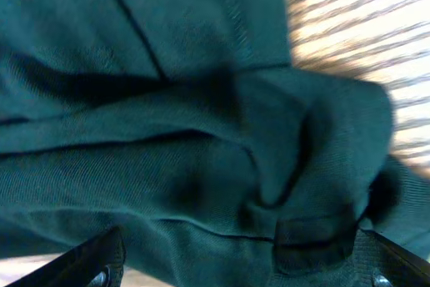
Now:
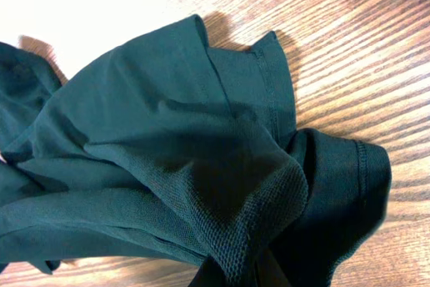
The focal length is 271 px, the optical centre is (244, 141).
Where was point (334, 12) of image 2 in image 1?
out of view
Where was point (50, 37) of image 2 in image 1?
out of view
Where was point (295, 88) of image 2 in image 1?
[293, 43]
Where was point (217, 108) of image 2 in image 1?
[133, 78]
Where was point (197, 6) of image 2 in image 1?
out of view
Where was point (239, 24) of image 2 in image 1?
out of view
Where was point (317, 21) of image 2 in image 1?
out of view
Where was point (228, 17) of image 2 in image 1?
out of view
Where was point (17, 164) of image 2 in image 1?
out of view
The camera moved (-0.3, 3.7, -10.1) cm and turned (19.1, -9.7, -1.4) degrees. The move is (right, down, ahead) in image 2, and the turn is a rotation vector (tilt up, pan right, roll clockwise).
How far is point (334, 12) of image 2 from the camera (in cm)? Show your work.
Match in image 1: out of view, so can't triangulate
Estimated depth: about 17.6 cm
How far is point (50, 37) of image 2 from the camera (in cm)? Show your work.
Match in image 1: out of view, so can't triangulate
Estimated depth: about 28.7 cm
